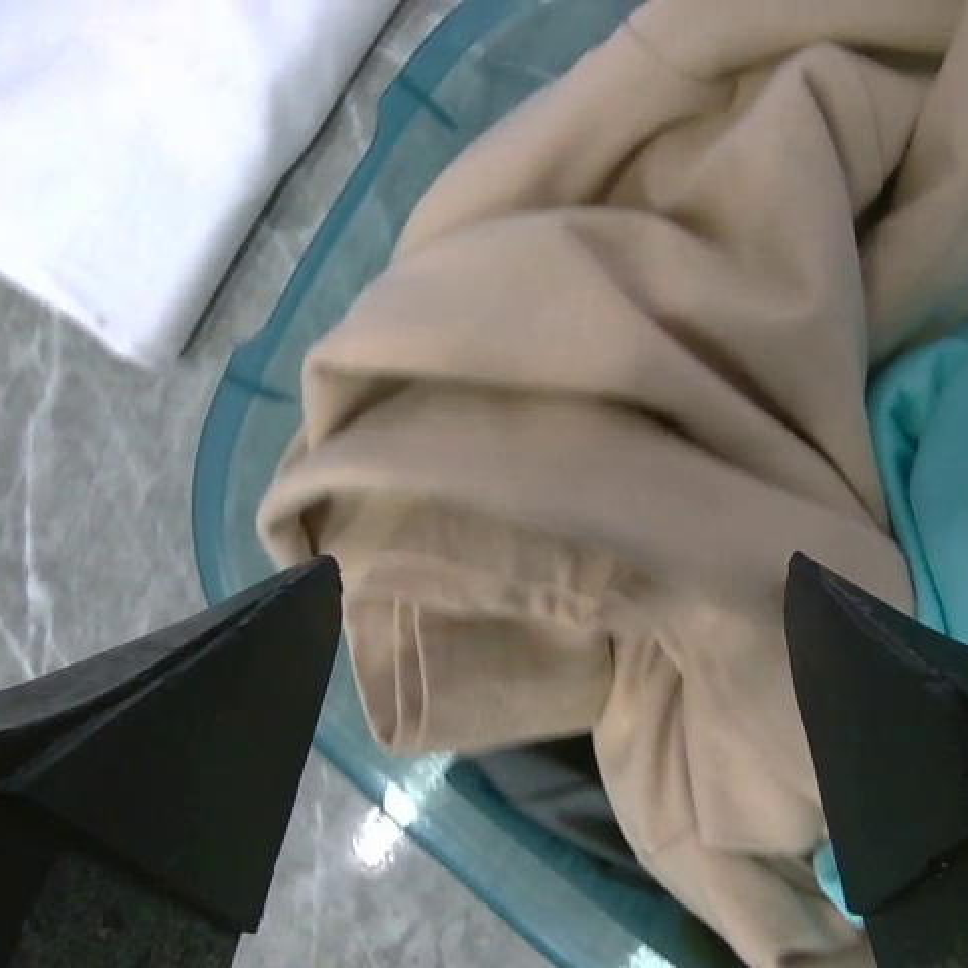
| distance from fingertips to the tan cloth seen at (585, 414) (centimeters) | 4.1 |
